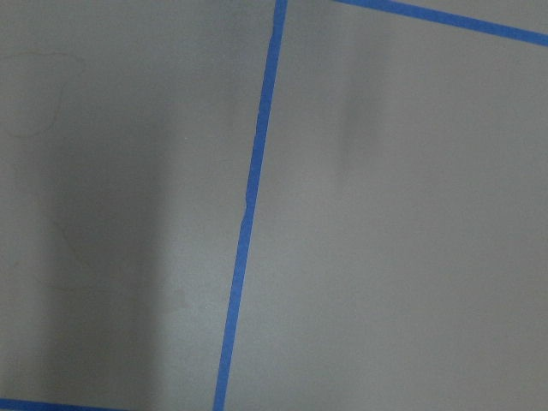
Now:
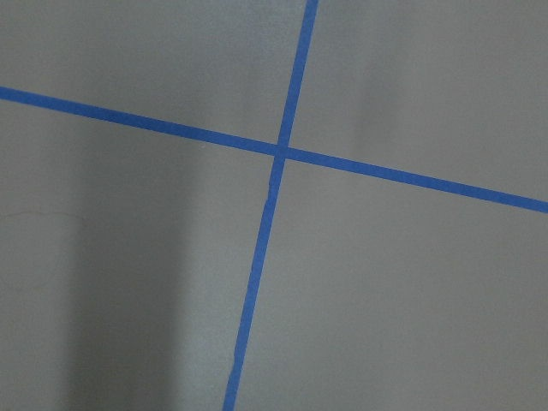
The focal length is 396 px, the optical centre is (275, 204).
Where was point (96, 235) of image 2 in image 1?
[97, 78]
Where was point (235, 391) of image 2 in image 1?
[249, 238]
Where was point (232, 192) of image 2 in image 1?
[235, 29]
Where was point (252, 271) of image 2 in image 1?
[259, 113]
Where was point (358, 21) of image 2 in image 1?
out of view
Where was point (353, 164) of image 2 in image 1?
out of view
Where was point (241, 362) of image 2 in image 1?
[253, 208]
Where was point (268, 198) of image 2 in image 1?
[273, 35]
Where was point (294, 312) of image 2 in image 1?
[304, 155]
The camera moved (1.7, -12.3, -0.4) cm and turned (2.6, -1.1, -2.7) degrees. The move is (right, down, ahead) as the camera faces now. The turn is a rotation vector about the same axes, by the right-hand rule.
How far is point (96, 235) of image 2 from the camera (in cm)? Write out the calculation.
Same point in image 1: (97, 78)
Lens distortion: small
Corrected for the turn = (97, 78) rotated by (-2.6, 1.1, 2.7) degrees = (114, 91)
Disparity in y = 91 - 235 = -144 px
Pixels from centre = 91 - 204 = -113 px
Depth = (focal length * move down - pixels from centre * move ahead) / disparity = (396 * (-12.3) - (-113) * (-0.4)) / (-144) = (-4870.8 - 45.2) / (-144) = -4916 / (-144) = 34.1 cm
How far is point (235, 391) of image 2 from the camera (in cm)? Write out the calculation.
Same point in image 1: (249, 238)
Lens distortion: small
Corrected for the turn = (249, 238) rotated by (-2.6, 1.1, 2.7) degrees = (255, 255)
Disparity in y = 255 - 391 = -136 px
Pixels from centre = 255 - 204 = 51 px
Depth = (focal length * move down - pixels from centre * move ahead) / disparity = (396 * (-12.3) - 51 * (-0.4)) / (-136) = (-4870.8 - (-20.4)) / (-136) = -4850.4 / (-136) = 35.7 cm
